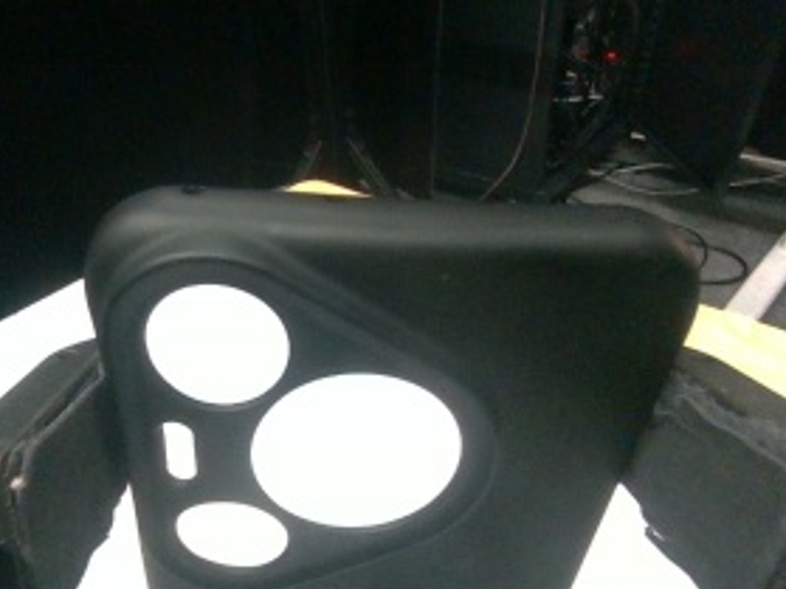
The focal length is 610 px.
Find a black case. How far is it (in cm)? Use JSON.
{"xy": [519, 305], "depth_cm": 7.2}
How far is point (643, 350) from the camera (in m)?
0.075
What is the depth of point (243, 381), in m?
0.076
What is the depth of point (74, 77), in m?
0.978
